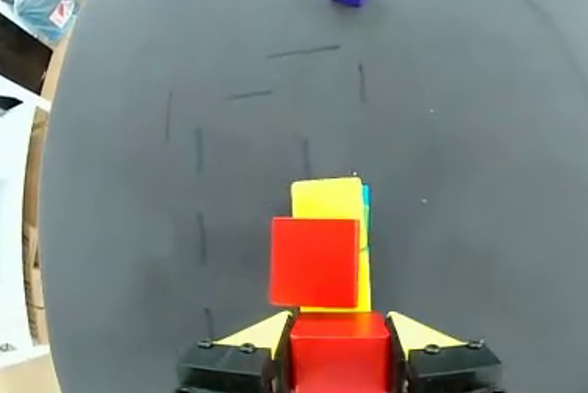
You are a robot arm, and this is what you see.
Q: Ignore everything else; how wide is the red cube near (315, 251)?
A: 2.9 cm
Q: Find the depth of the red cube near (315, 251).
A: 10.8 cm
